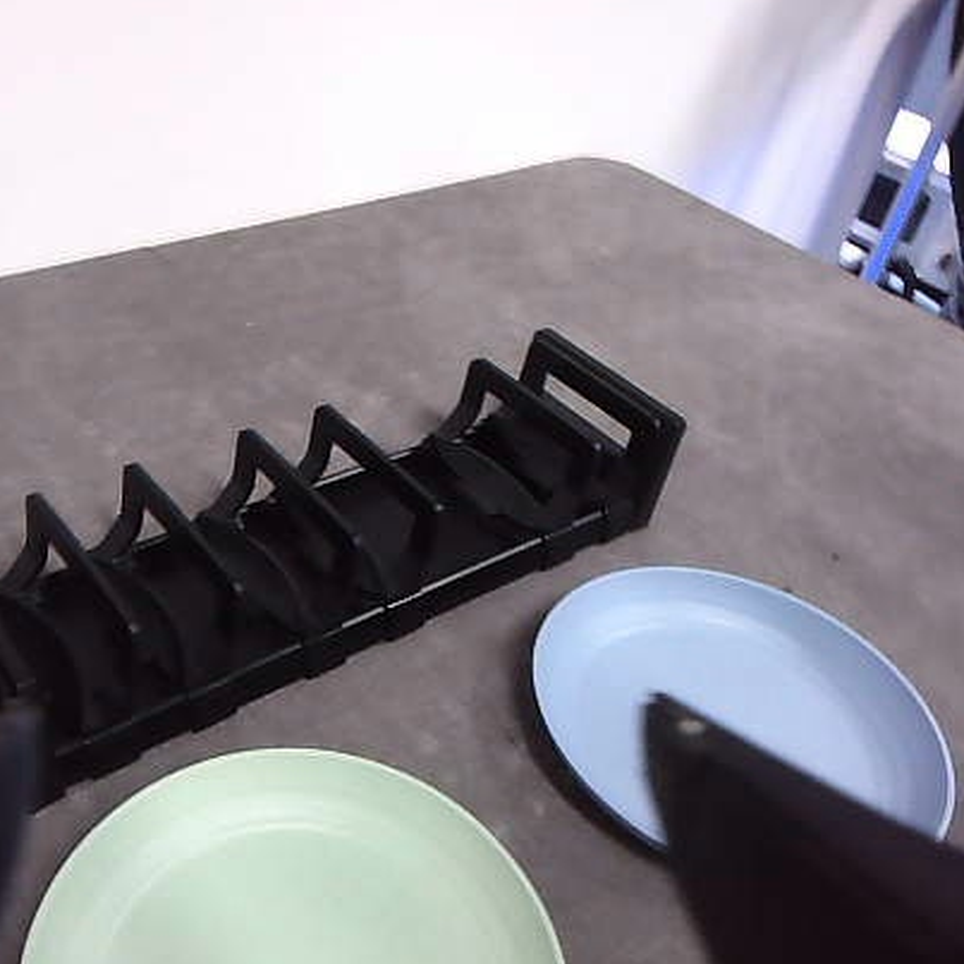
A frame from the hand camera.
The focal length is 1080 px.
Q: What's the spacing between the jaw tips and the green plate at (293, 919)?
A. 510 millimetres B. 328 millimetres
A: B
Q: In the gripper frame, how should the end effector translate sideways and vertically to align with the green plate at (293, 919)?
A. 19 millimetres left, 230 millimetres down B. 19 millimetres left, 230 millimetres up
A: A
